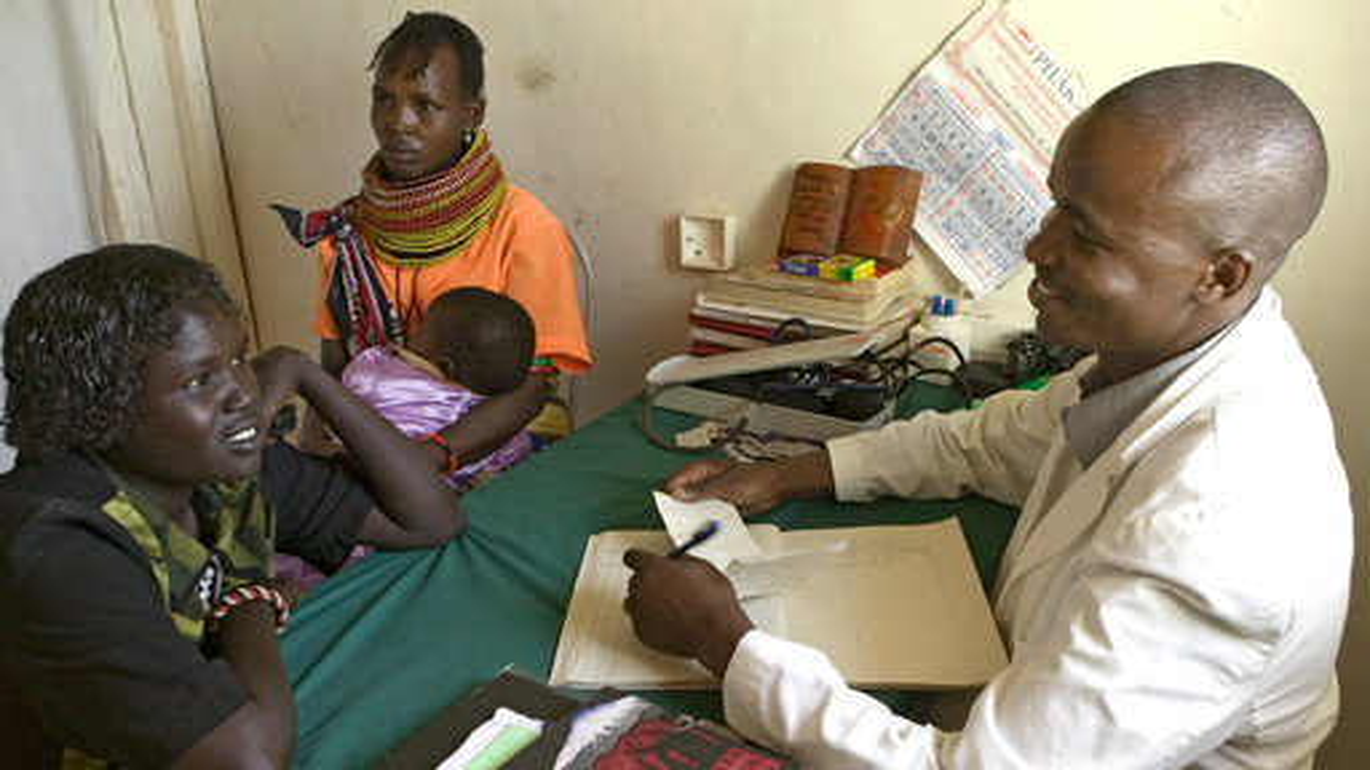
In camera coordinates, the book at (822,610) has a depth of 1.15 m.
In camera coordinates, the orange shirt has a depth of 1.73 m.
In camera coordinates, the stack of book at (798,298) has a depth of 1.67 m.
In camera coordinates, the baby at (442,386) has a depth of 1.63 m.
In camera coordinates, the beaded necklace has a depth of 1.69 m.
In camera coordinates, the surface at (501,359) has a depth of 1.63 m.
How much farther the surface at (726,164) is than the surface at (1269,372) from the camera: 0.92 m.
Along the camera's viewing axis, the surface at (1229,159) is 0.95 m out.
